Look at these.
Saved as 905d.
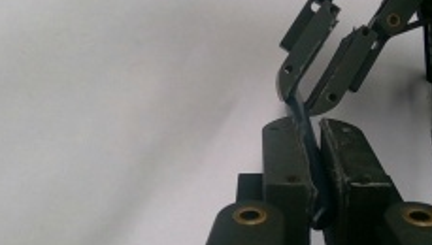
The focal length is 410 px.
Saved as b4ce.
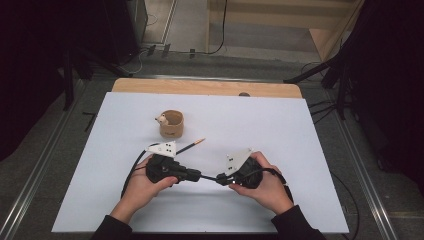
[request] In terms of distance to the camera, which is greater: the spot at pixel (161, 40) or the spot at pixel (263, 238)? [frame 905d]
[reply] The spot at pixel (161, 40).
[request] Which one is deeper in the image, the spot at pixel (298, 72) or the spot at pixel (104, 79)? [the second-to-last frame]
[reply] The spot at pixel (104, 79).
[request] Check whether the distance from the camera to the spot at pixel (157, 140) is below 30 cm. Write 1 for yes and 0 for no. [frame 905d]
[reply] 1
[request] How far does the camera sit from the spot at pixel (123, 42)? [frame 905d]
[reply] About 24.8 cm.
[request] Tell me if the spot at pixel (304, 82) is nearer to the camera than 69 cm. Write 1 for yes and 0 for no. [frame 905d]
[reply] 1
